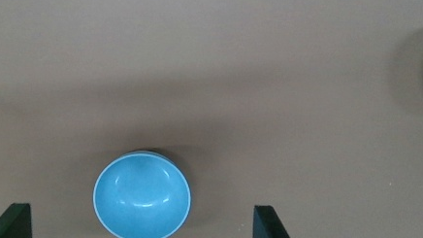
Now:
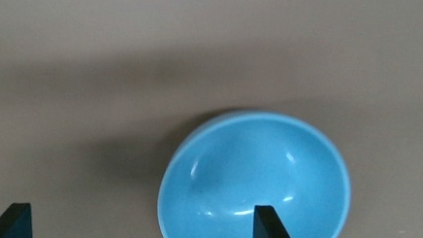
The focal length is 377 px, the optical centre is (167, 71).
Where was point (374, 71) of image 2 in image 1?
[217, 132]
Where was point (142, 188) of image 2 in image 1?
[92, 189]
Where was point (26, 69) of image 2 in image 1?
[34, 123]
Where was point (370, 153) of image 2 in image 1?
[218, 177]
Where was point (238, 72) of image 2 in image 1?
[143, 129]
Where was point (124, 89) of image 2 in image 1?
[84, 135]
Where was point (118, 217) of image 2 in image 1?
[79, 204]
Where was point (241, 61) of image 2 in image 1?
[144, 124]
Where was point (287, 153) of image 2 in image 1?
[166, 173]
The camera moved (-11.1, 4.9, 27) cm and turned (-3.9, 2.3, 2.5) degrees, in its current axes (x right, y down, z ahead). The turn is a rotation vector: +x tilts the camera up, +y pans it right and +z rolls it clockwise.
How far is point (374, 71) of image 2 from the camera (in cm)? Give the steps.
Same point in image 1: (217, 132)
Lens distortion: small
With the camera's turn undone = (217, 132) rotated by (3.9, -2.3, -2.5) degrees = (203, 104)
Disparity in x = 203 − 374 = -171 px
Pixels from centre = 203 − 167 = 36 px
Depth = (focal length × move right − pixels from centre × move ahead) ÷ disparity = (377 × (-11.1) − 36 × 27) ÷ (-171) = (-4184.7 − 972) ÷ (-171) = -5156.7 ÷ (-171) = 30.2 cm
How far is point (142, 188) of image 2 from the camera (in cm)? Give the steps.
Same point in image 1: (92, 189)
Lens distortion: small
With the camera's turn undone = (92, 189) rotated by (3.9, -2.3, -2.5) degrees = (82, 166)
Disparity in x = 82 − 142 = -60 px
Pixels from centre = 82 − 167 = -85 px
Depth = (focal length × move right − pixels from centre × move ahead) ÷ disparity = (377 × (-11.1) − (-85) × 27) ÷ (-60) = (-4184.7 − (-2295)) ÷ (-60) = -1889.7 ÷ (-60) = 31.5 cm
